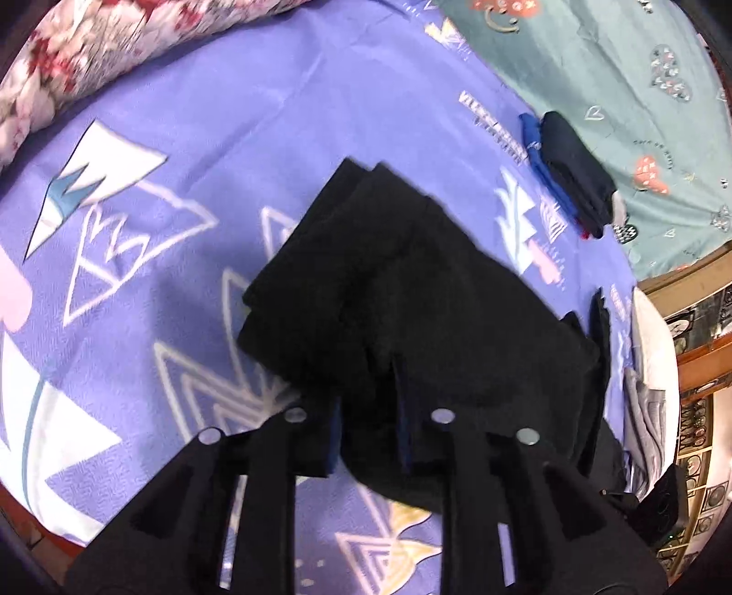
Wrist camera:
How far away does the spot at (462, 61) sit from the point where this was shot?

36.6 cm

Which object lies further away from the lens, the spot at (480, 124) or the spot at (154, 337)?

the spot at (480, 124)

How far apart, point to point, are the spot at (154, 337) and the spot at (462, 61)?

58.4 cm

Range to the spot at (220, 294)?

12.3 cm

